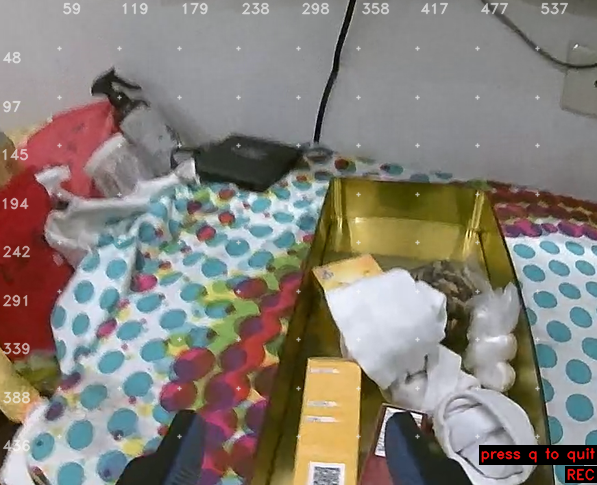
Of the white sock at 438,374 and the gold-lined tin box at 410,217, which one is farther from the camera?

The gold-lined tin box

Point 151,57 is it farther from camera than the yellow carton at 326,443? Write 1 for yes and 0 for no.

1

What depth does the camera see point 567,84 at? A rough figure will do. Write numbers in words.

Sixteen inches

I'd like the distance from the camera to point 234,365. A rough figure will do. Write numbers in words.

Twelve inches

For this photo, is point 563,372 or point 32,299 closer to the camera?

Point 563,372

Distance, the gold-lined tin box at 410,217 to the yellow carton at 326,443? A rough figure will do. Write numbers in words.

Eleven inches

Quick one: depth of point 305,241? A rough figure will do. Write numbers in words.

Sixteen inches

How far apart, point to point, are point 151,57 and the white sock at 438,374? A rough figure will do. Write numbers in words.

Twenty-two inches

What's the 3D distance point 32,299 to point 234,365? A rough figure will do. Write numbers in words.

Ten inches

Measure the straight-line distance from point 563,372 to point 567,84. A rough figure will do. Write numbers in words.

Thirteen inches

